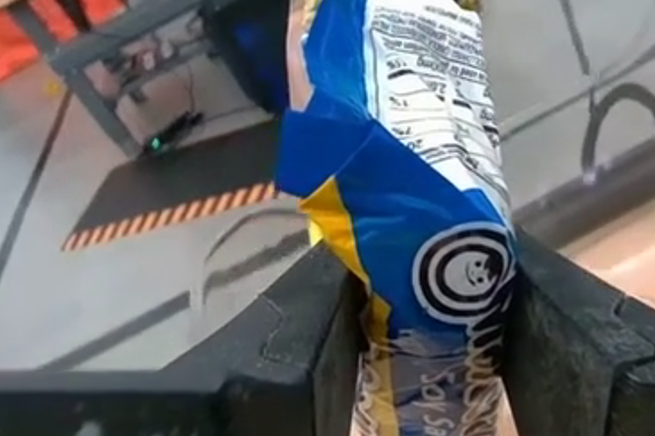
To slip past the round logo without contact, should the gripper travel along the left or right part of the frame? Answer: Left
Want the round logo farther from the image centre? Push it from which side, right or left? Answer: Left
